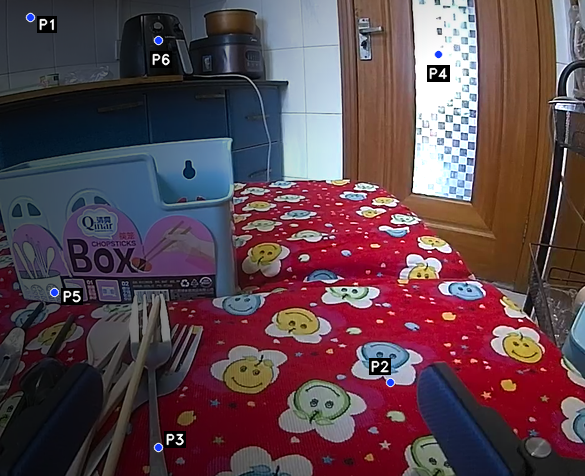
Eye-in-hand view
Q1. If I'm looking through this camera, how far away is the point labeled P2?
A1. 7 inches.

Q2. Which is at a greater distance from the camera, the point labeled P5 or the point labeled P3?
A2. The point labeled P5.

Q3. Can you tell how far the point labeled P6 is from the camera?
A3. 46 inches.

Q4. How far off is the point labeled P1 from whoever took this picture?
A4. 38 inches.

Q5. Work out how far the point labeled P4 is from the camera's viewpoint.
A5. 50 inches.

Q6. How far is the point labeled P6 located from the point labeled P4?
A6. 41 inches.

